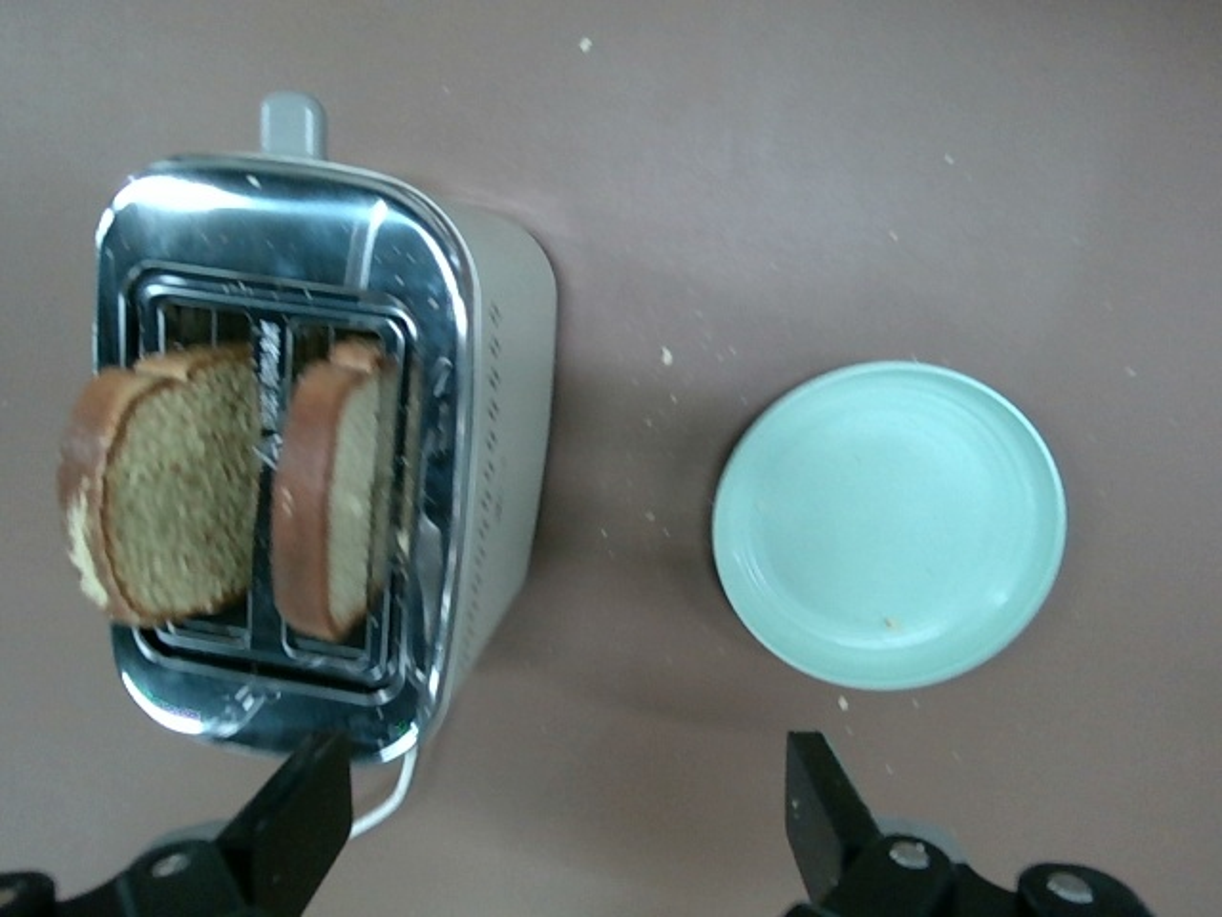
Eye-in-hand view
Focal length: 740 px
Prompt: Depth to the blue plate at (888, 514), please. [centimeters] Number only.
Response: 44.4

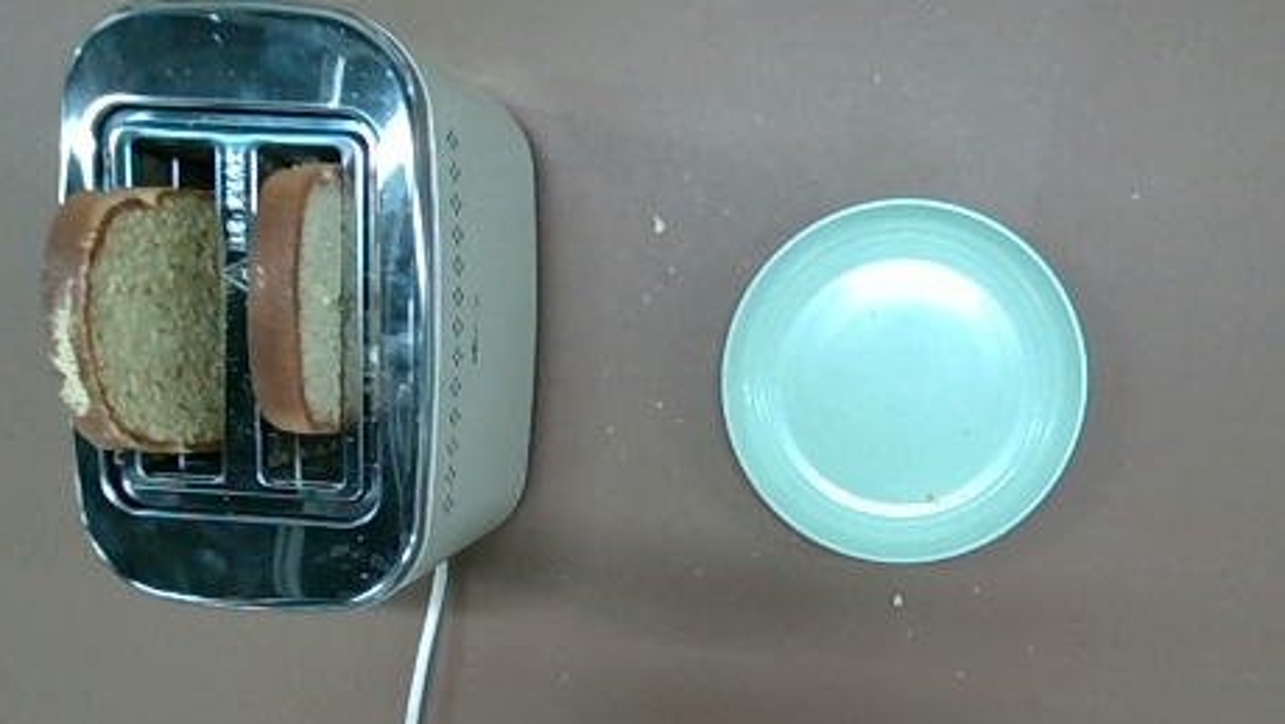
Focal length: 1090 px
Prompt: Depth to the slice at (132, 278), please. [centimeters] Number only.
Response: 41.4

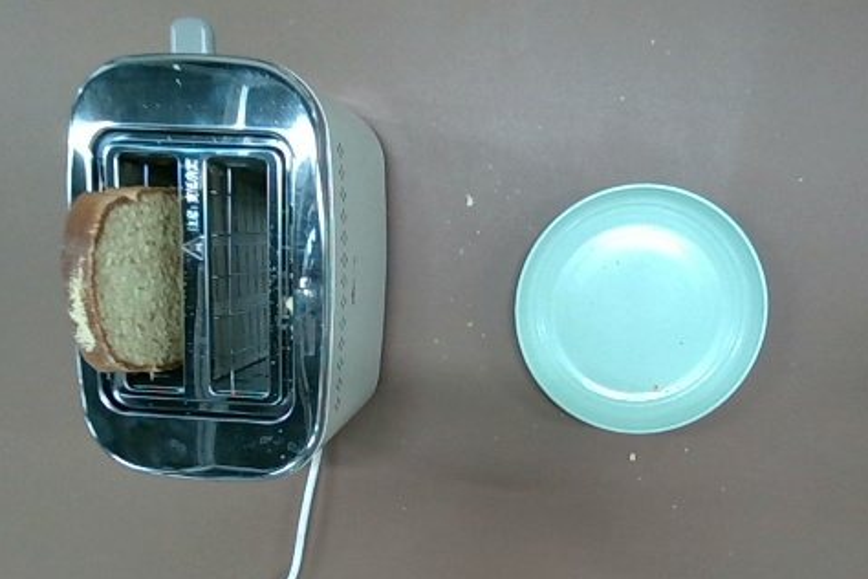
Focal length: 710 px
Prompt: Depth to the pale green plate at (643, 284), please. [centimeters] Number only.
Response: 57.3

